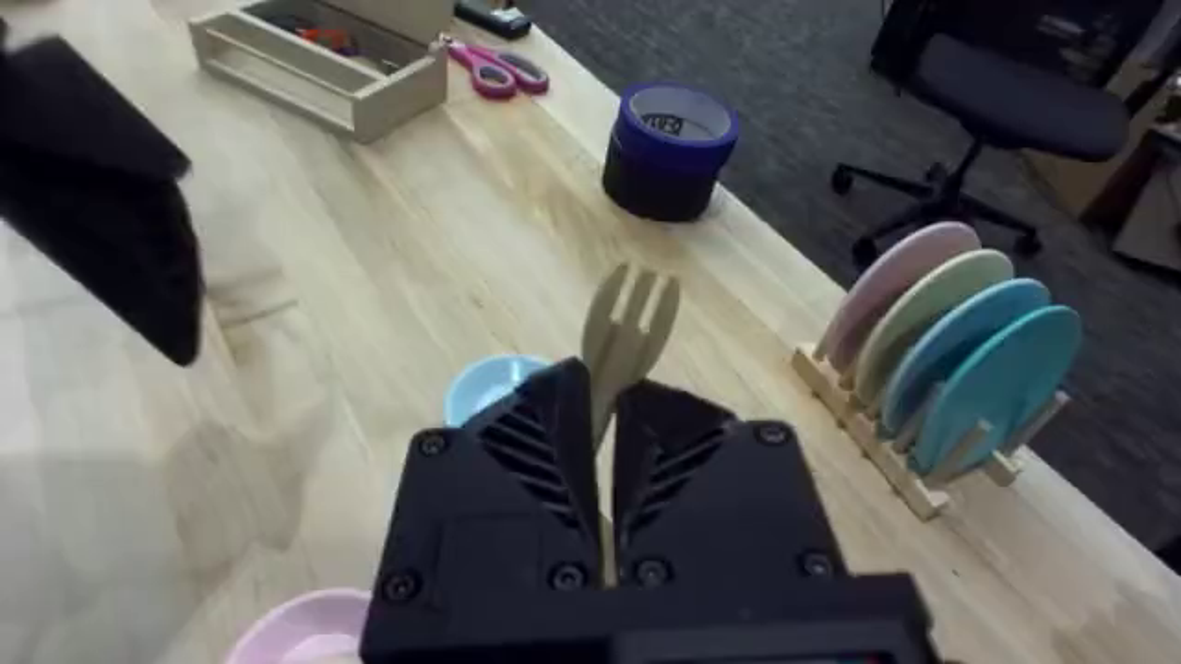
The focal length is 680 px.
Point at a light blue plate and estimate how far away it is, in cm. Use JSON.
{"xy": [1006, 301], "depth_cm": 35.1}
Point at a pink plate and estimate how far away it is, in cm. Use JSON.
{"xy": [936, 242], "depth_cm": 37.7}
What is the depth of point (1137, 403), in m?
1.802
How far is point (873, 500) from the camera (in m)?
0.388
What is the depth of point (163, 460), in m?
0.334
